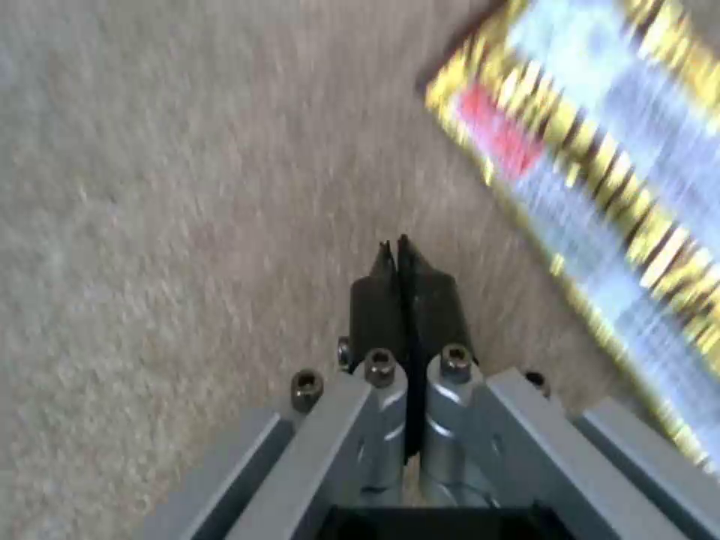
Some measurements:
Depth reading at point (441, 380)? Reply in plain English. I'd say 90 mm.
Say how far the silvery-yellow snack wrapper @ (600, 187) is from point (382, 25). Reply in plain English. roughly 95 mm
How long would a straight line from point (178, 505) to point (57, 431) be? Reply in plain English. It's about 99 mm.
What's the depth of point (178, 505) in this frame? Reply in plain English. Its depth is about 60 mm.
